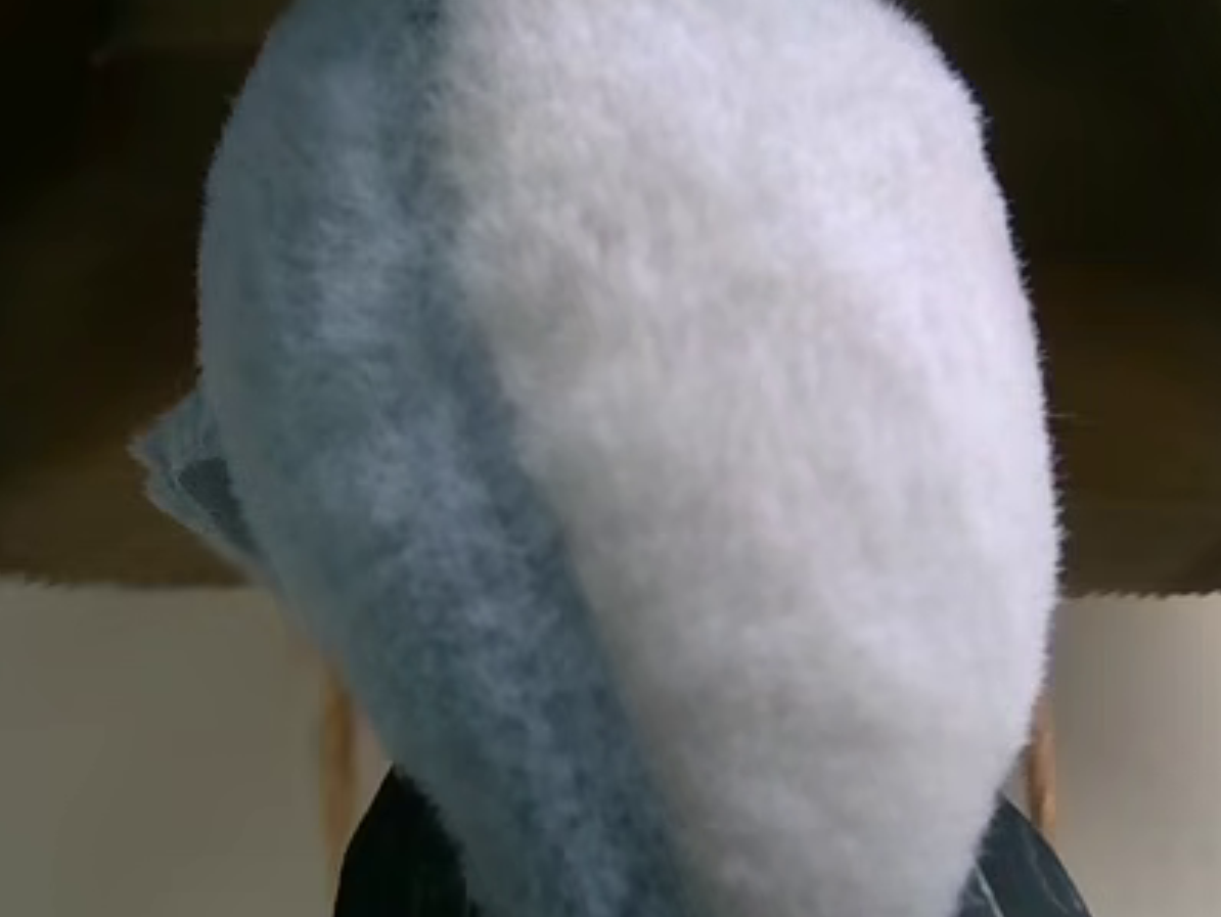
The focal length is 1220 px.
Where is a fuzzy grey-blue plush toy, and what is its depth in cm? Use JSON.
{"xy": [615, 421], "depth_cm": 5.4}
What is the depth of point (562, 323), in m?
0.054
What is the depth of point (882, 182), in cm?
5.8
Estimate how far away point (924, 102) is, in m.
0.062
